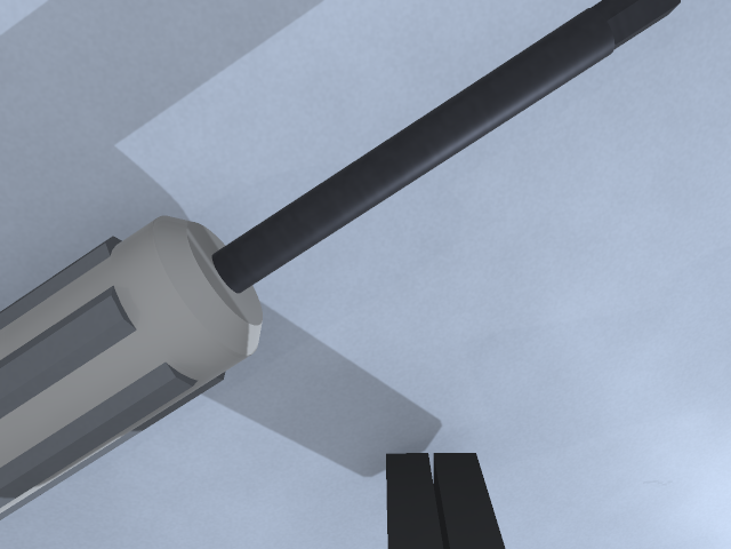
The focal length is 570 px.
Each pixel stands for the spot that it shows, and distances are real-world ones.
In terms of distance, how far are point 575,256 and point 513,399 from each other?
0.033 m

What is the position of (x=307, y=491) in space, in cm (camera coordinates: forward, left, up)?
(12.0, 1.2, -4.6)

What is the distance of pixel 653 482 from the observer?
0.458ft

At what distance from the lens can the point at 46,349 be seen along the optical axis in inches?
2.77

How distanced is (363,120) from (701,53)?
0.187ft

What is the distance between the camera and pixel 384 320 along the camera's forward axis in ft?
0.343

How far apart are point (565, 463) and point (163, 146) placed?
0.109 meters

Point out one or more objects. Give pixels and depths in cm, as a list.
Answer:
- screwdriver (193, 294): 7.1 cm

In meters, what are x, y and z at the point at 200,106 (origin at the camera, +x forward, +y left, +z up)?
(0.083, 0.024, 0.024)

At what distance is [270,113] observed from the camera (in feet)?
0.278

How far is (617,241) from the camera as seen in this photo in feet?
0.349

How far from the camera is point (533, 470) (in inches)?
5.11

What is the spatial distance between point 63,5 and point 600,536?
16.0 cm

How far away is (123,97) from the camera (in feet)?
0.263

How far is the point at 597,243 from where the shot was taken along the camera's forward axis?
10.6 centimetres

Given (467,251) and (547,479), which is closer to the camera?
(467,251)

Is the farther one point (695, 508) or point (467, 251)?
point (695, 508)
